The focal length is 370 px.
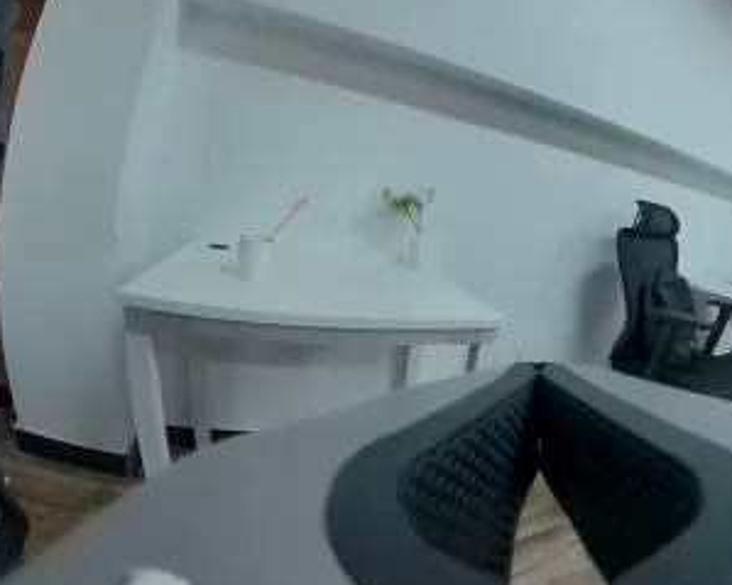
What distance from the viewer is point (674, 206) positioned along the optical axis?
1.559 meters

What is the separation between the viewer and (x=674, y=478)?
0.173 feet

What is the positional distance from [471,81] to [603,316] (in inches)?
52.72

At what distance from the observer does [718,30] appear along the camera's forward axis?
1.140 meters

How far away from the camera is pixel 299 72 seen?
114.2cm

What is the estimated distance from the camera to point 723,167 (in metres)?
1.400

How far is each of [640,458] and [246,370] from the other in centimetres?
147.3

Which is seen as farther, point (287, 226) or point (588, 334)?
point (588, 334)

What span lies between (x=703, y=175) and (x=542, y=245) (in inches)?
54.34

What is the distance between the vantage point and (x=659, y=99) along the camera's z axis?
1202 millimetres

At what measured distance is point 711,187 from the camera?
158.2 centimetres

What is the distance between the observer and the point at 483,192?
1.350 meters

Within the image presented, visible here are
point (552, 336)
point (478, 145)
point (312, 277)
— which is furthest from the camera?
point (552, 336)

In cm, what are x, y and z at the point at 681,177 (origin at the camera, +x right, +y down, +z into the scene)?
(177.3, -58.9, 151.7)

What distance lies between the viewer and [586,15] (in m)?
1.040

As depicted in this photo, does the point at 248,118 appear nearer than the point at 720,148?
Yes

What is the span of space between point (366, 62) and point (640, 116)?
124.9 centimetres

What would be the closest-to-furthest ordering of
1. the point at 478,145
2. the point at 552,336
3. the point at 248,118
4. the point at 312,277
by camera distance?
the point at 312,277
the point at 248,118
the point at 478,145
the point at 552,336

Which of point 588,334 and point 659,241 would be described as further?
point 588,334

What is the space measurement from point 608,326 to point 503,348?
642 mm

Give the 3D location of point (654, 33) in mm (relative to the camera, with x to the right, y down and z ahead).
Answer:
(1315, -1243, 1099)

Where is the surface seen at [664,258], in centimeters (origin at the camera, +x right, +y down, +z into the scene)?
(132.5, -8.4, 132.0)

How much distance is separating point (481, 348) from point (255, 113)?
98.3 cm
